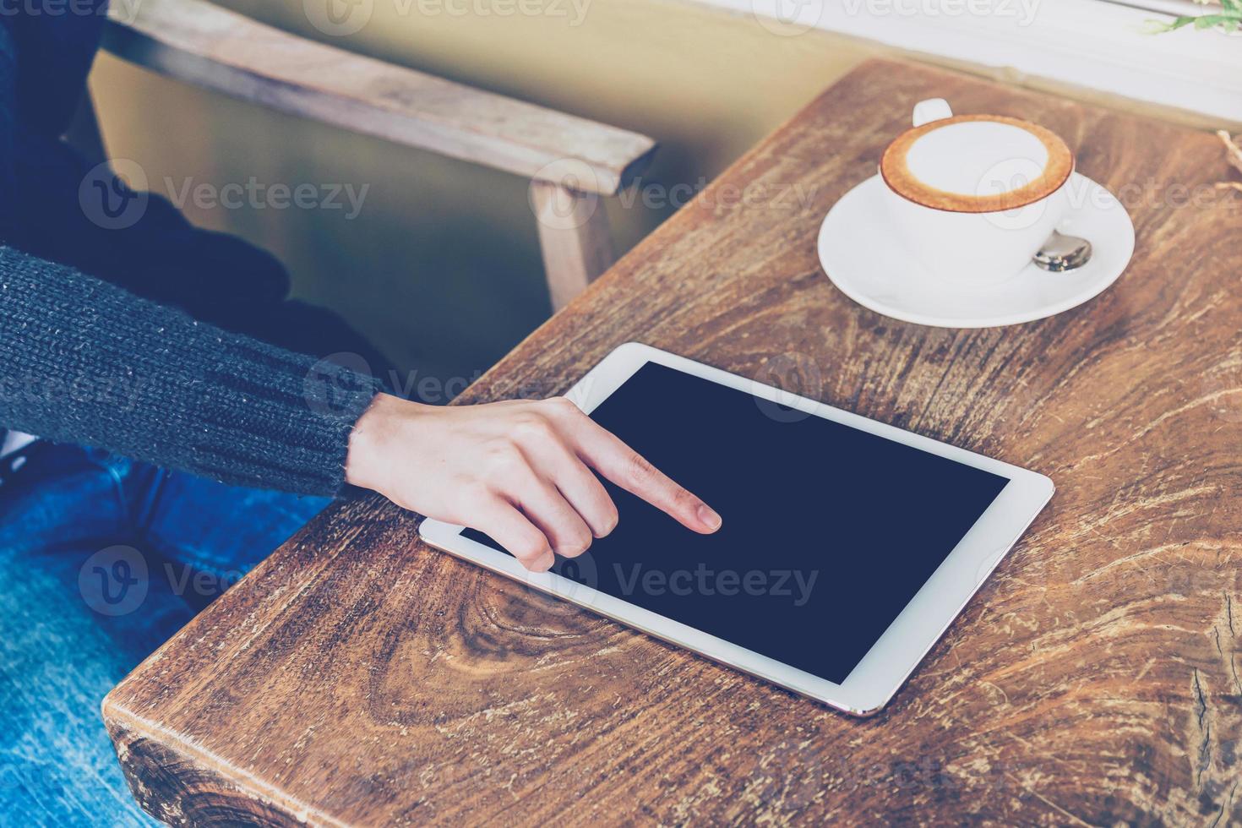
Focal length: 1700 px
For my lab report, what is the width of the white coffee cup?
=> ~8.8 cm
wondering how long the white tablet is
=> ~24.4 cm
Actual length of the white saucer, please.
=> ~15.1 cm
